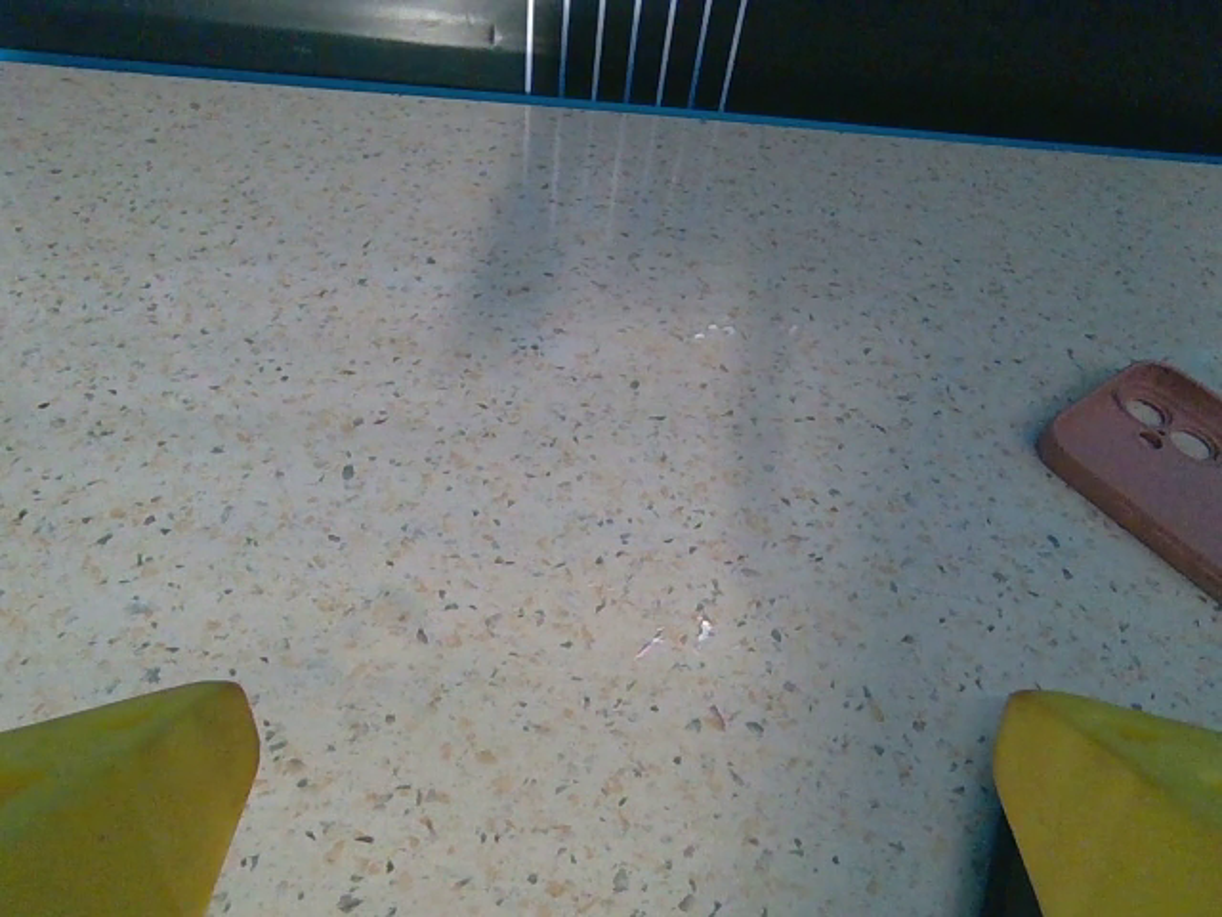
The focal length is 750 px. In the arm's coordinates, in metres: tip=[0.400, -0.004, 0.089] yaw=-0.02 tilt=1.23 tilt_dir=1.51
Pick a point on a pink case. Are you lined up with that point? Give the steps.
Pink case: pixel (1146, 469)
Spot straight below the gripper: (571, 888)
Gap right in the image ≈ 0.184 m
Gap up in the image ≈ 0.131 m
Image right, in the arm's axes = (cos(yaw), sin(yaw)) = (cos(-0.02), sin(-0.02)) = (1.000, -0.020)
Image up, in the arm's axes = (-sin(yaw), cos(yaw)) = (0.020, 1.000)
Move = gap right × image right + gap up × image up = 0.184 × (1.000, -0.020) + 0.131 × (0.020, 1.000) = (0.187, 0.127) m
Target = tip + move = (0.400, -0.004) + (0.187, 0.127) = (0.587, 0.123) m
Length of the move = √(0.187² + 0.127²) = 0.226 m
Lined up (within 0.02 m)? 0.226 ≥ 0.02, so no
